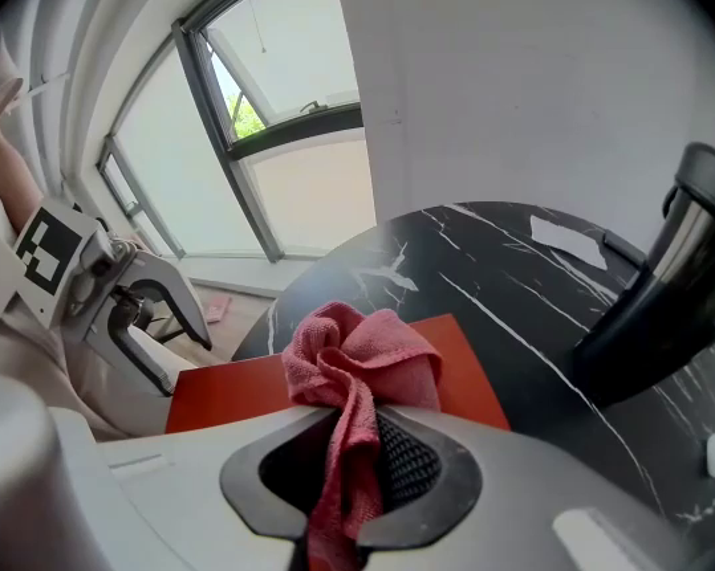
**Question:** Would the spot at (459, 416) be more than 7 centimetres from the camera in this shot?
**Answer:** Yes

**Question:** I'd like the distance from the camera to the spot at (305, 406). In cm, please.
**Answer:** Roughly 9.5 centimetres from the viewpoint.

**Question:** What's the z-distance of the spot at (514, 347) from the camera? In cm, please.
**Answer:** 14.8 centimetres from the camera.

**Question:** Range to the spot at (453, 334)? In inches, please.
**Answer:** The spot at (453, 334) sits about 5.3 inches away.

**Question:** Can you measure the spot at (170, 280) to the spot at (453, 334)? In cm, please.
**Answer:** That's roughly 24.4 centimetres.

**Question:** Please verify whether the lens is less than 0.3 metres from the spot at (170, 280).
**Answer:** Yes

